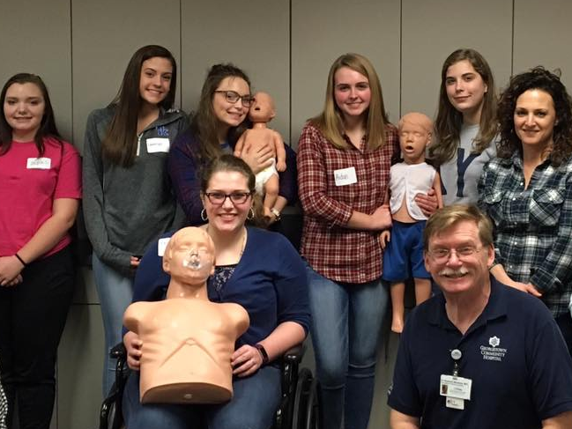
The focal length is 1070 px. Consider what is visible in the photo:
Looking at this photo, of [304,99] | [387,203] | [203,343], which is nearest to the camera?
[203,343]

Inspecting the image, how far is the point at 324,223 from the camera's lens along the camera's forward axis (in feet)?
12.7

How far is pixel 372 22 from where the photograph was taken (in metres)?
4.54

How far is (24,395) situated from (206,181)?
1456 millimetres

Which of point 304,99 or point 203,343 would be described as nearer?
point 203,343

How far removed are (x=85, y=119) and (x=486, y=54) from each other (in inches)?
68.8

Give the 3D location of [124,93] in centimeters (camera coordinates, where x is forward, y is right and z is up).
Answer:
(406, -61, 46)

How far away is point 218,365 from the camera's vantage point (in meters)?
2.90

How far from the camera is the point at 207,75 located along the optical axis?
13.7ft

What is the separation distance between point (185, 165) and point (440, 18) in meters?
1.34

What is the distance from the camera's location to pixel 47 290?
4.12 m

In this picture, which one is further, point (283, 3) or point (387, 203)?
point (283, 3)

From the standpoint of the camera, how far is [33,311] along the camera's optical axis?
410cm

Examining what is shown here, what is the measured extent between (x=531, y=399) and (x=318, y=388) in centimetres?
105

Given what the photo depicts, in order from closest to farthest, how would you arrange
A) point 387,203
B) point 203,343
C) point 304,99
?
point 203,343 < point 387,203 < point 304,99

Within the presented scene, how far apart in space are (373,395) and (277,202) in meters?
0.84

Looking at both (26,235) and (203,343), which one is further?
(26,235)

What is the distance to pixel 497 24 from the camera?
4.50 metres

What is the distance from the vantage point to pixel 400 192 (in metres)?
3.82

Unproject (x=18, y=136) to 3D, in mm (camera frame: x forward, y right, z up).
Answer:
(4183, -1035, 300)

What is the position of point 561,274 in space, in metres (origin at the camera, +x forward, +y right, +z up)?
(3.32, 0.87, -0.19)

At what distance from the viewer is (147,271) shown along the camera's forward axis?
10.7ft

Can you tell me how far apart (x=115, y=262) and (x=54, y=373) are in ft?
1.83
